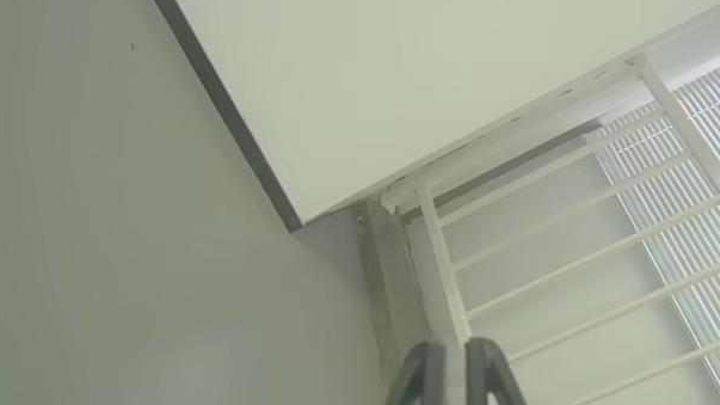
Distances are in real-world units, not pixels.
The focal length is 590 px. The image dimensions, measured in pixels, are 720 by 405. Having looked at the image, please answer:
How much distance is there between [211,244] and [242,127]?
1.401 ft

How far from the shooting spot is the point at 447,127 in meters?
1.454

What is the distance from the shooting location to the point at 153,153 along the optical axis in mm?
1253

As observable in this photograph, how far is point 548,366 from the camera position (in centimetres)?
135.3

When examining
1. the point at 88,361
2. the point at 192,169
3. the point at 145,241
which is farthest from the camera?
the point at 192,169

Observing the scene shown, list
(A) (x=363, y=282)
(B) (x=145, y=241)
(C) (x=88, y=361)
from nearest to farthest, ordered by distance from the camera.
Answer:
(C) (x=88, y=361) < (B) (x=145, y=241) < (A) (x=363, y=282)

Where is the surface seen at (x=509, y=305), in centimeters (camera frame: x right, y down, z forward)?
(39.5, 27.3, 150.6)

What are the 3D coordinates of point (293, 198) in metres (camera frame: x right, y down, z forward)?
(-0.167, -0.004, 1.588)

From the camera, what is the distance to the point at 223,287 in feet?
3.959

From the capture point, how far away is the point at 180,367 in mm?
974

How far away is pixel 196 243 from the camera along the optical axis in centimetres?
121.2

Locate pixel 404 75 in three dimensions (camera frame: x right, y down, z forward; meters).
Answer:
(0.111, -0.300, 1.464)

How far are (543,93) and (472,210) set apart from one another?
0.462 m

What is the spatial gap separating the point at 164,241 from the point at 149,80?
1.428 feet

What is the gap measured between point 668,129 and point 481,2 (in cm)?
63.1

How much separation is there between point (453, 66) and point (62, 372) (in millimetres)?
1026

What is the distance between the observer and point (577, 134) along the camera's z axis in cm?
170.2

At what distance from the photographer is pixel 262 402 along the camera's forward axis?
1100 millimetres

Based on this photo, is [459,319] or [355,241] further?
[355,241]

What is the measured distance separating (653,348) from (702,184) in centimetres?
46.7

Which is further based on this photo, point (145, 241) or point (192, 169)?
point (192, 169)

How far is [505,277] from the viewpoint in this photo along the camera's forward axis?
5.100 ft

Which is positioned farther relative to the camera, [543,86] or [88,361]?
[543,86]
